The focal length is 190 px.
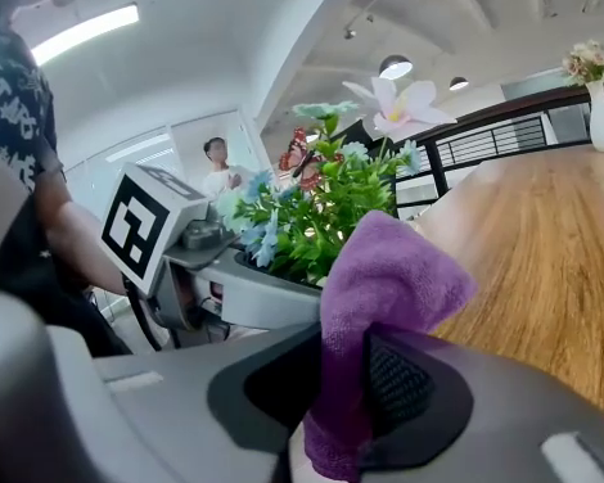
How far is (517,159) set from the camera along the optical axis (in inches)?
14.81

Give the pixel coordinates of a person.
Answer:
[216, 166]

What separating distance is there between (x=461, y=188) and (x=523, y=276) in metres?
0.418

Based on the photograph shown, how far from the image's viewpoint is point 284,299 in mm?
108

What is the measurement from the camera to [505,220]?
185mm

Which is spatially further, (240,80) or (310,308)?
(240,80)

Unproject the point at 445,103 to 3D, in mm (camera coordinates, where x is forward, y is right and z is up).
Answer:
(3963, 4133, 4213)

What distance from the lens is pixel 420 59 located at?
10.051 feet

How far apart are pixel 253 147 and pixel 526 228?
278.4 cm

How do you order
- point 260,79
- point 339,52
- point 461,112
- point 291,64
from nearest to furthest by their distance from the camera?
point 291,64 → point 260,79 → point 339,52 → point 461,112

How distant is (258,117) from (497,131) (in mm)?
6416

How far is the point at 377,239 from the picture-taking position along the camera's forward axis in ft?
0.325

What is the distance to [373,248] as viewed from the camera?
98mm

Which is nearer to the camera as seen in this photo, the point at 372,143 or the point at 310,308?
the point at 310,308

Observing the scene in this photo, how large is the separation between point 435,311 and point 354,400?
6.9cm

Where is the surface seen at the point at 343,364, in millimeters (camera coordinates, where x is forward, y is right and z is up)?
(92, 19, -65)

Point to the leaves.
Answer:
(318, 217)

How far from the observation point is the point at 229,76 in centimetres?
217.5

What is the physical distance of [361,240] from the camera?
10.2 cm

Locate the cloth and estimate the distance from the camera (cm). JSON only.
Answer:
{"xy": [381, 281], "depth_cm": 9.3}
